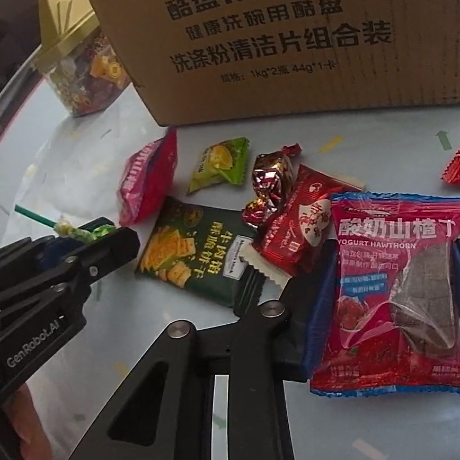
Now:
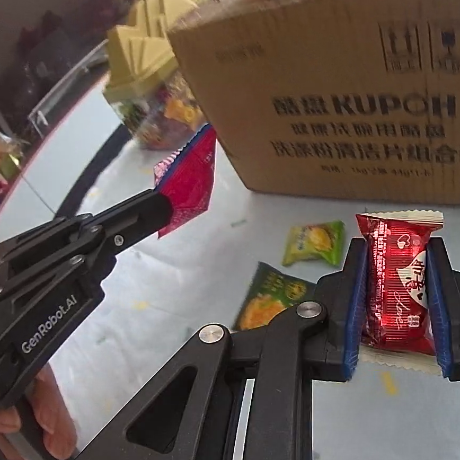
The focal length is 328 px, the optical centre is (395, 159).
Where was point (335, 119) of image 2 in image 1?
[226, 11]
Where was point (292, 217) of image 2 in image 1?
[200, 144]
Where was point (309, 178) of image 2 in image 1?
[212, 95]
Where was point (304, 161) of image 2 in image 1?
[204, 73]
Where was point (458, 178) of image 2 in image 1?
[368, 67]
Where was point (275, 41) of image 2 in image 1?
out of view
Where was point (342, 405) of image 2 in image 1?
hidden
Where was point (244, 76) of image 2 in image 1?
out of view
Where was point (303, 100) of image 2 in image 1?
out of view
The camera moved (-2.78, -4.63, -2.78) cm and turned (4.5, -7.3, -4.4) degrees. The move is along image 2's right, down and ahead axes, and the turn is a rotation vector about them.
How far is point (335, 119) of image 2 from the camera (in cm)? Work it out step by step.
In image 1: (226, 11)
Lens distortion: too large to triangulate
Depth ≈ 17.8 cm
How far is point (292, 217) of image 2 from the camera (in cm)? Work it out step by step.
In image 1: (200, 144)
Lens distortion: too large to triangulate
Depth ≈ 23.4 cm
